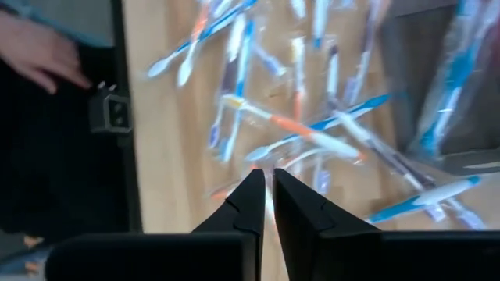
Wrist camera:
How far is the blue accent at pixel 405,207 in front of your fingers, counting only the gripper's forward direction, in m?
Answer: 0.145 m along the approach axis.
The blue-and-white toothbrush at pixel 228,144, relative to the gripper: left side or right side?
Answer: The answer is left.
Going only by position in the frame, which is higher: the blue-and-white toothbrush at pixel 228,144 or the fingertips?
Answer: In the frame, the blue-and-white toothbrush at pixel 228,144 appears higher than the fingertips.
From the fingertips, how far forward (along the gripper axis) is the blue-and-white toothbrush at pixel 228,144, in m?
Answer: I'd say 0.210 m.
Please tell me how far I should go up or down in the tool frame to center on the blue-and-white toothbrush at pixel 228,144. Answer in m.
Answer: Move the gripper 0.067 m down.
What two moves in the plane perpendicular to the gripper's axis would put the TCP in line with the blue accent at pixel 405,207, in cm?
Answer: Move 16.7 cm right and 11.9 cm down.
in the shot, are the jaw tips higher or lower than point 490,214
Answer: The jaw tips are higher in the shot.
